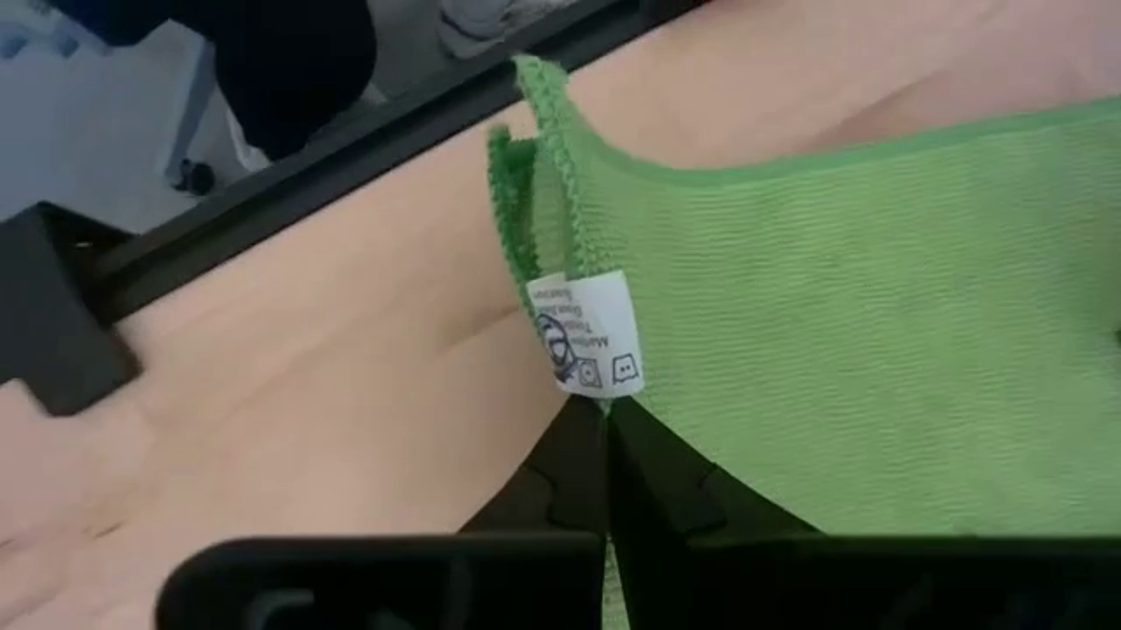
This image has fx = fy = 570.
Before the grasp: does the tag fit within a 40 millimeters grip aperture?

Yes

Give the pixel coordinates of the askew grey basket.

I don't see the askew grey basket anywhere in the frame.

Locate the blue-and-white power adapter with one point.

No blue-and-white power adapter in view, so I can't say.

